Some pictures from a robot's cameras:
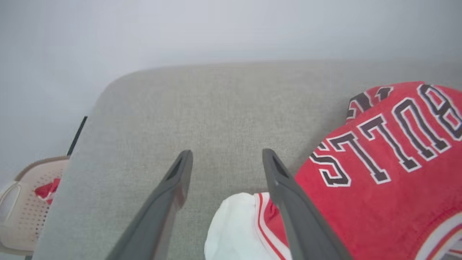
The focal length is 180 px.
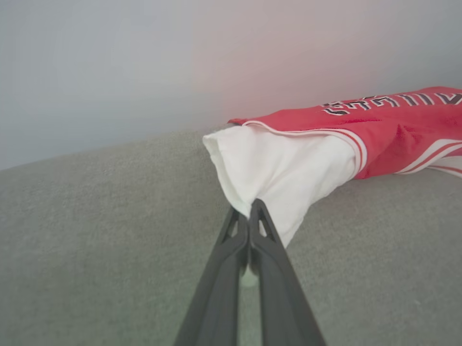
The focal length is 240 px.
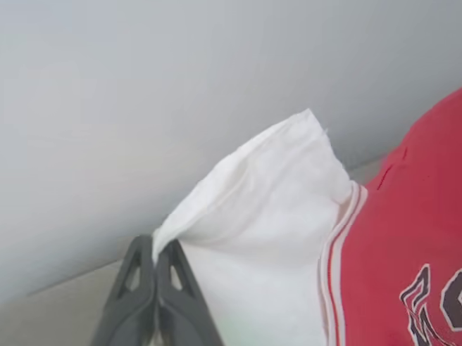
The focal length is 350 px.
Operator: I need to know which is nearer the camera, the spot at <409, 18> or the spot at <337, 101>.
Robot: spot at <409, 18>
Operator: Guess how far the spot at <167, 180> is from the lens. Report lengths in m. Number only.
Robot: 0.509
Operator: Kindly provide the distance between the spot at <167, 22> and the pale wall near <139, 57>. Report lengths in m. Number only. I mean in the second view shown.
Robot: 0.060
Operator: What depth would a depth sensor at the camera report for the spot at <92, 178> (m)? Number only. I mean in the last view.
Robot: 0.444
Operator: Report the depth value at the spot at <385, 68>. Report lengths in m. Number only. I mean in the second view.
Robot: 0.384
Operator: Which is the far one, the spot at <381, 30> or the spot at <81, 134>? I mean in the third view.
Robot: spot at <381, 30>
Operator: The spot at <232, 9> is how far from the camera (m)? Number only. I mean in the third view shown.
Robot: 0.352
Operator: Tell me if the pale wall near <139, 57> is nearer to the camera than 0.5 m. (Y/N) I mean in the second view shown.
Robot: Y
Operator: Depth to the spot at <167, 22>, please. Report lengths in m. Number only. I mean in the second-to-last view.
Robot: 0.270
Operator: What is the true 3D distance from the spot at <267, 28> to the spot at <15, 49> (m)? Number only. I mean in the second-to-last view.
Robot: 0.294
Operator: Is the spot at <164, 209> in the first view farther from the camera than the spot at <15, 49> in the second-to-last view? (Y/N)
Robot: N
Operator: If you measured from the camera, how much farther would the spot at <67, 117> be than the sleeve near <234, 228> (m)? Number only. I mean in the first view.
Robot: 0.460
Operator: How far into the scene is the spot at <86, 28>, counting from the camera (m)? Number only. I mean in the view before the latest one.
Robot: 0.262
